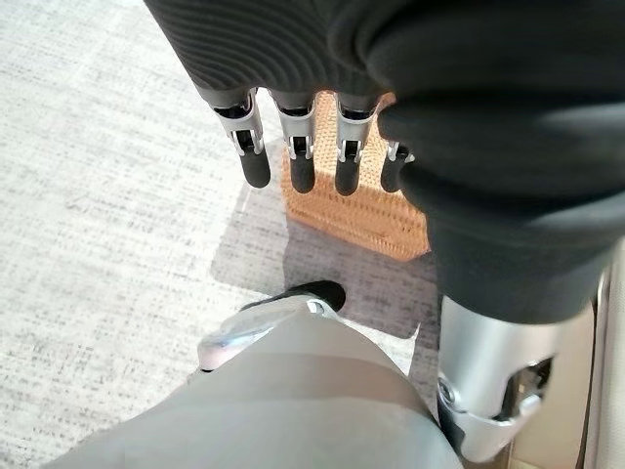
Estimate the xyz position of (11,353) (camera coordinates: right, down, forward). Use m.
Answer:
(-0.466, 0.153, 0.457)

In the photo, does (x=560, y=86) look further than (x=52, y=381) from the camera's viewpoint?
No

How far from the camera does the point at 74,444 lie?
44.5 centimetres

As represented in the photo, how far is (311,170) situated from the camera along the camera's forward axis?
184mm

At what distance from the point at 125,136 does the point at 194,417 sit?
64.8 cm

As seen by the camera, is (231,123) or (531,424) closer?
(231,123)

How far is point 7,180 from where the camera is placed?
1.705 feet

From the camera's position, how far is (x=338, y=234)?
1.859 ft

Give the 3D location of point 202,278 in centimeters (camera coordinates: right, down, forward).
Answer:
(-20.4, 4.7, 53.4)

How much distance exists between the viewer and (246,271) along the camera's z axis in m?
0.55

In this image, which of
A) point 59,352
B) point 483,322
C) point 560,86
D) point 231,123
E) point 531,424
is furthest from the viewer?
point 59,352

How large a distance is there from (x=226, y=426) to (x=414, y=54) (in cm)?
9.4

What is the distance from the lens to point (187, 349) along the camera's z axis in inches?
19.79

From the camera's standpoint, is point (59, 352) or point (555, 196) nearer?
point (555, 196)

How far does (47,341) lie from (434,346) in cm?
64.9

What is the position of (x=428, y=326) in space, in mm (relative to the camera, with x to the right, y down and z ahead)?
(210, 143, 583)

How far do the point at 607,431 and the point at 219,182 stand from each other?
656 millimetres

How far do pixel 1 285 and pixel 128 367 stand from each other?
239 mm

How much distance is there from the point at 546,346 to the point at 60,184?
700mm

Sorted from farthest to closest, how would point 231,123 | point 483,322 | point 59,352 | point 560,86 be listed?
point 59,352
point 231,123
point 483,322
point 560,86

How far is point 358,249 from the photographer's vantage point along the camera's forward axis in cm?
59.7

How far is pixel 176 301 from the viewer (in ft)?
1.70

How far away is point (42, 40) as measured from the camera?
599mm
